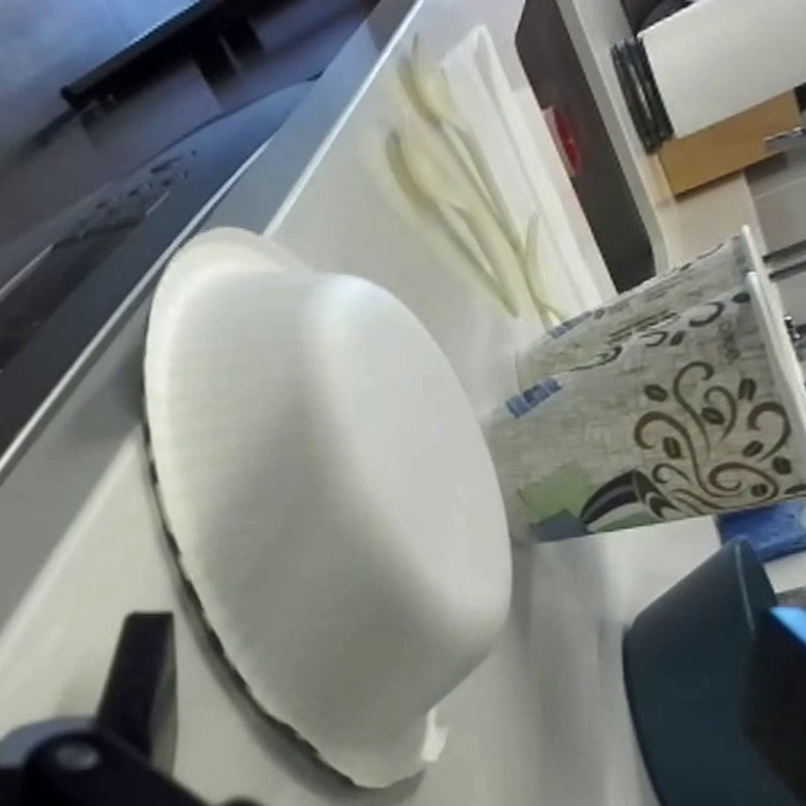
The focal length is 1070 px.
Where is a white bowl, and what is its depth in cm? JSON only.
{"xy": [321, 461], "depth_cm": 22.9}
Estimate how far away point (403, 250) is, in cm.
41.6
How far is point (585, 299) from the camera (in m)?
0.70
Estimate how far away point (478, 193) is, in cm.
52.3
